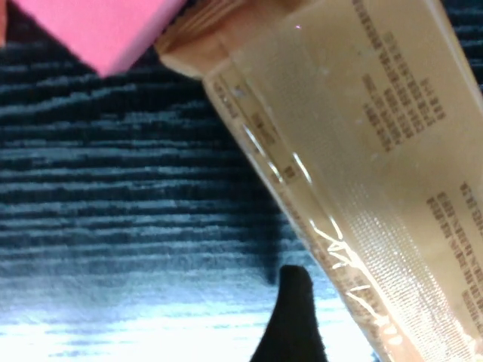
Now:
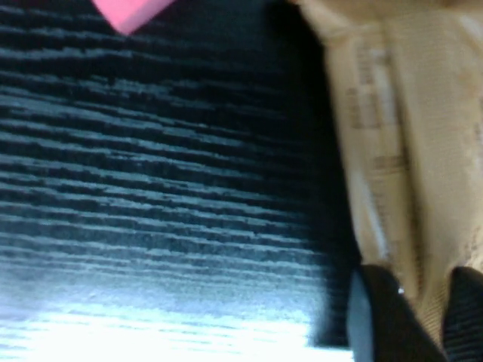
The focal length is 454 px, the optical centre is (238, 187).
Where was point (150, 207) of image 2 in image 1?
[180, 230]
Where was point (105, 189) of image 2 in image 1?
[134, 220]
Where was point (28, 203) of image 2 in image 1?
[63, 244]
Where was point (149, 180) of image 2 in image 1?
[175, 204]
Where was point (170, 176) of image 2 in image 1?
[195, 197]
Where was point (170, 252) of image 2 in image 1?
[208, 271]
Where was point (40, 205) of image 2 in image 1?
[75, 245]
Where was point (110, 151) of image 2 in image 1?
[132, 183]
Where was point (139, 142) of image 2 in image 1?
[158, 169]
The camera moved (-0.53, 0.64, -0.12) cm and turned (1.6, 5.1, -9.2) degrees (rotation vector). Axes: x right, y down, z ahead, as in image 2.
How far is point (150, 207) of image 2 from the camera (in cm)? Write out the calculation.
Same point in image 1: (180, 230)
Lens distortion: small
Without the rotation = (180, 230) rotated by (-1.6, -5.1, 9.2) degrees = (131, 230)
Shift in y = 230 - 207 = 23 px
Pixels from centre = 230 - 187 = 43 px
Depth = (focal length × move down - pixels from centre × move ahead) / shift = (454 × 0.64 - 43 × (-0.12)) / 23 = (290.56 - (-5.16)) / 23 = 295.72 / 23 = 12.9 cm
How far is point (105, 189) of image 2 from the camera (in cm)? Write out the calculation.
Same point in image 1: (134, 220)
Lens distortion: small
Without the rotation = (134, 220) rotated by (-1.6, -5.1, 9.2) degrees = (85, 213)
Shift in y = 213 - 189 = 24 px
Pixels from centre = 213 - 187 = 26 px
Depth = (focal length × move down - pixels from centre × move ahead) / shift = (454 × 0.64 - 26 × (-0.12)) / 24 = (290.56 - (-3.12)) / 24 = 293.68 / 24 = 12.2 cm
